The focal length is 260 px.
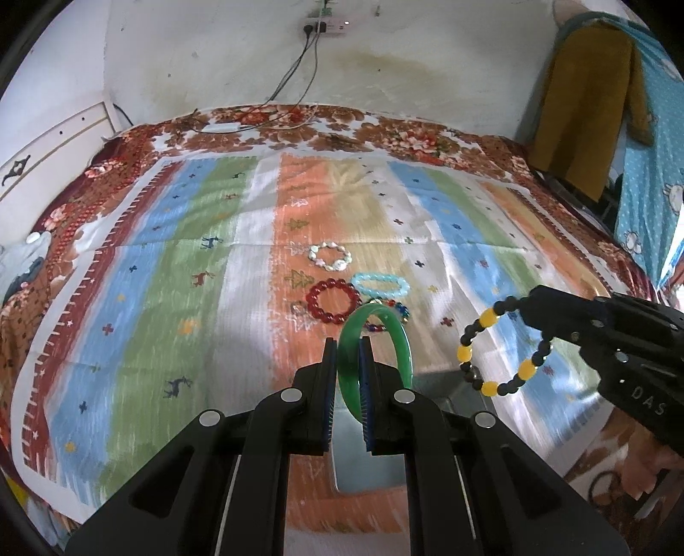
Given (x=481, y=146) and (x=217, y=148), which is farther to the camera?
(x=481, y=146)

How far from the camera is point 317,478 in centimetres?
18.5

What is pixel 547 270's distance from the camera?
1.598 feet

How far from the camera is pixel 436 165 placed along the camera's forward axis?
2.646ft

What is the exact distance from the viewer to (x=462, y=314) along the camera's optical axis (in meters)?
0.349

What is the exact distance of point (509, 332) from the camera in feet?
1.121

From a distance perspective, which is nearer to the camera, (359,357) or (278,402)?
(278,402)

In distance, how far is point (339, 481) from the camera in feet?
0.460

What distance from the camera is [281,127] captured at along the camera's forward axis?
0.798 meters

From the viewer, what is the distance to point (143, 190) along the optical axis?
1.563 feet

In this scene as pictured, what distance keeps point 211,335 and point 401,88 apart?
1.150 m

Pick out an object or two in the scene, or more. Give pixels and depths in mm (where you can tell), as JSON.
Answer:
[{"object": "bed", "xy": [171, 240], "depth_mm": 369}, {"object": "green bangle", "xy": [400, 342]}]

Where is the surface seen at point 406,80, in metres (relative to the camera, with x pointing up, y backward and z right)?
(0.858, -0.856, 0.253)

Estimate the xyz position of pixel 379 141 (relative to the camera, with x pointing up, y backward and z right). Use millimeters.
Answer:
(506, -843, 117)

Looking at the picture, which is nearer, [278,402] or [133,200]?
[278,402]

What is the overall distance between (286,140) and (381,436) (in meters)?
0.881

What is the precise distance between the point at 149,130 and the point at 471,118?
4.703 ft

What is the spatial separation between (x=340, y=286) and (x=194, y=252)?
0.769ft
